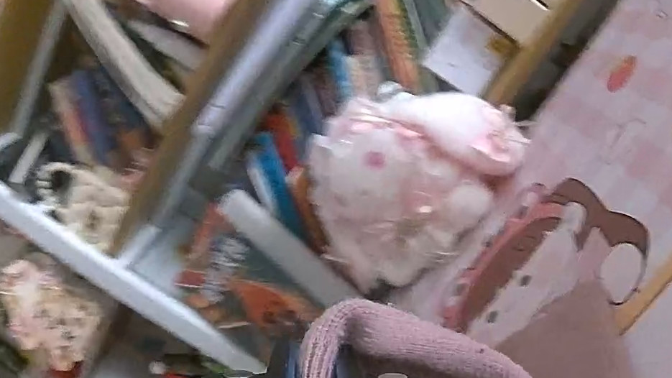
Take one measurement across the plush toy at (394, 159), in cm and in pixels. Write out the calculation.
Real size ≈ 16.6 cm
Edges: (344, 107), (464, 232)
Size in the image = √((464 - 344)² + (232 - 107)²) = 173 px
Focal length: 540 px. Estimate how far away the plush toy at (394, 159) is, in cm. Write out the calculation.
Depth = focal length × real size / size in the image = 540 × 16.6 / 173 = 51.8 cm
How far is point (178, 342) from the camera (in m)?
1.13
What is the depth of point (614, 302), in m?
0.25
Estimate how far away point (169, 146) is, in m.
0.62
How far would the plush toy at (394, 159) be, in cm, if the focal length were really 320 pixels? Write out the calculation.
Depth = focal length × real size / size in the image = 320 × 16.6 / 173 = 30.7 cm
